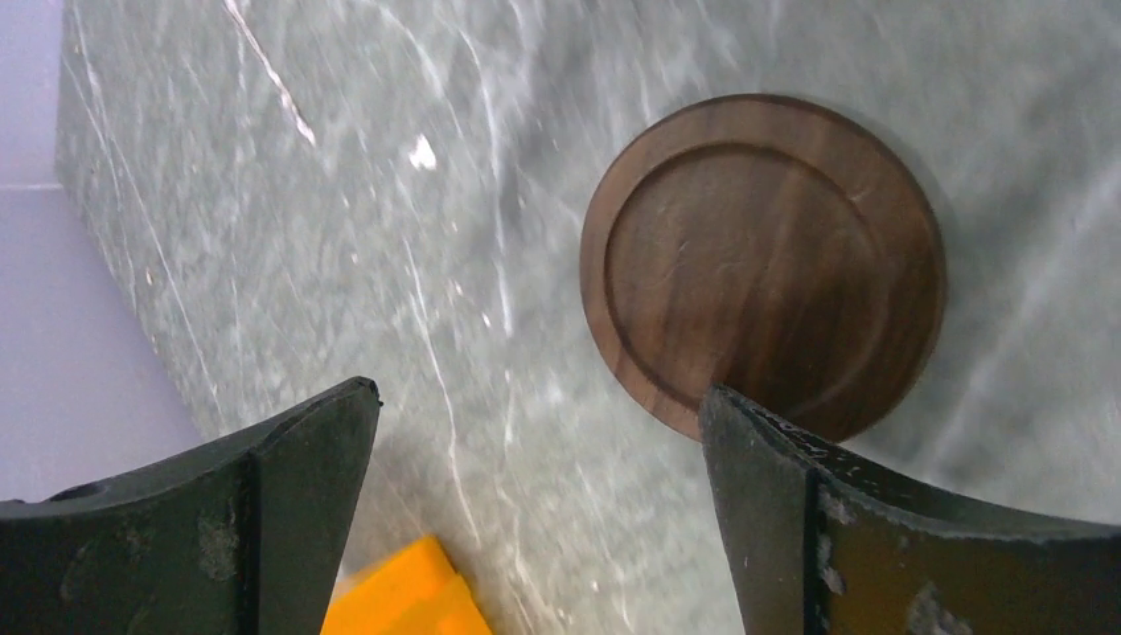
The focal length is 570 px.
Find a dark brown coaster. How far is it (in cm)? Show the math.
Location: (764, 261)
Opposite edges: (580, 265), (944, 269)
Apparent size = √((944 − 580)² + (269 − 265)²) = 364 px
True size ≈ 8.8 cm
Distance = focal length × true size / apparent size = 570 × 8.8 / 364 = 13.8 cm
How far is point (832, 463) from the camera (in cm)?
8.9
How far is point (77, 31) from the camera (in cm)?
34.1
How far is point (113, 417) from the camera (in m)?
0.401
